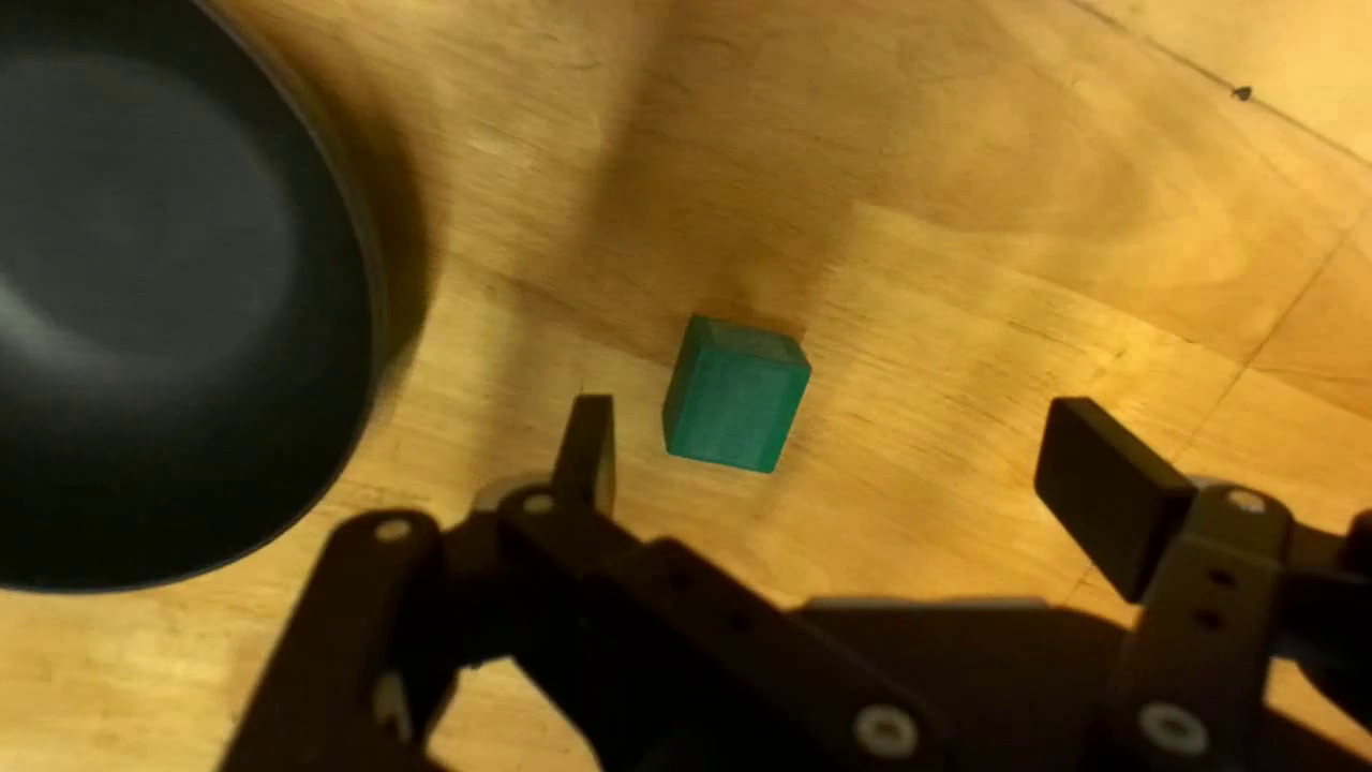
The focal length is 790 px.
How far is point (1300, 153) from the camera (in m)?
0.25
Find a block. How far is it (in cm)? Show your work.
Location: (737, 402)
Edge pixels: (719, 465), (752, 326)
Apparent size = √((752 - 719)² + (465 - 326)²) = 143 px
Real size ≈ 4.6 cm
Distance = focal length · real size / apparent size = 790 · 4.6 / 143 = 25.4 cm
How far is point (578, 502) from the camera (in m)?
0.12
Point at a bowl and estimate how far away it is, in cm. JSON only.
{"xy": [161, 428], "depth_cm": 24.6}
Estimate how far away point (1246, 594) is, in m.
0.09
